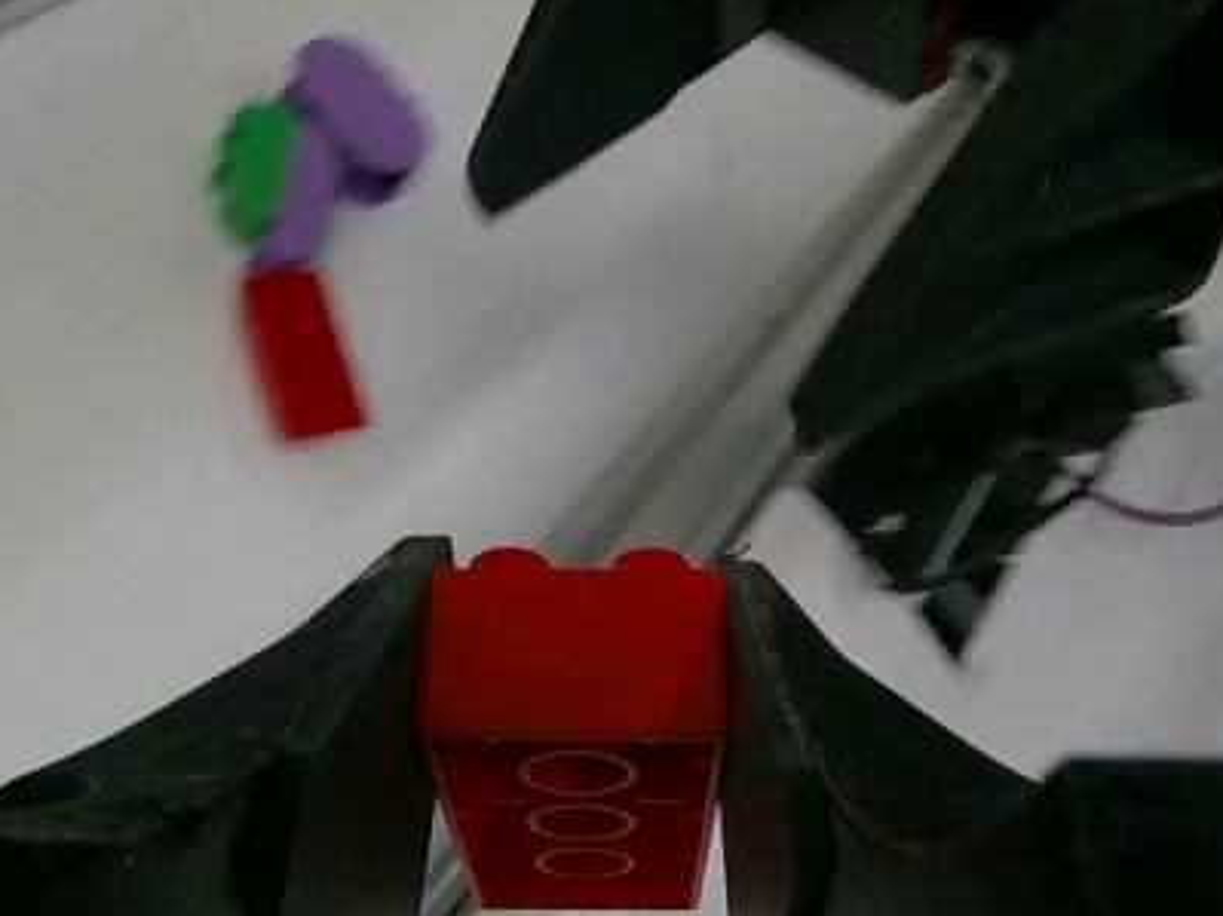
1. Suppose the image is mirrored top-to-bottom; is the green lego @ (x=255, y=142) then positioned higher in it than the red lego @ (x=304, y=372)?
no
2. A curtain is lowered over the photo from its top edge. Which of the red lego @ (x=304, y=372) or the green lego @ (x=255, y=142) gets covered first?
the green lego
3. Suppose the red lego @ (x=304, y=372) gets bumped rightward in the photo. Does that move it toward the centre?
yes
